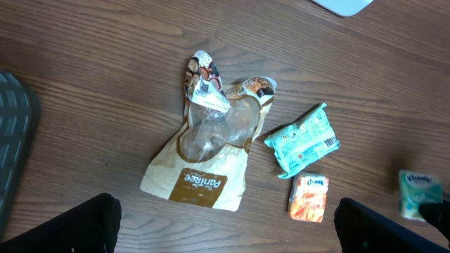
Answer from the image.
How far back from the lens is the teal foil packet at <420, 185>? The depth is 36.0 centimeters.
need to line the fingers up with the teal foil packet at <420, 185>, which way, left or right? Hmm, right.
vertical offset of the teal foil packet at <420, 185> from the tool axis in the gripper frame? Move the gripper 17.0 centimeters down.
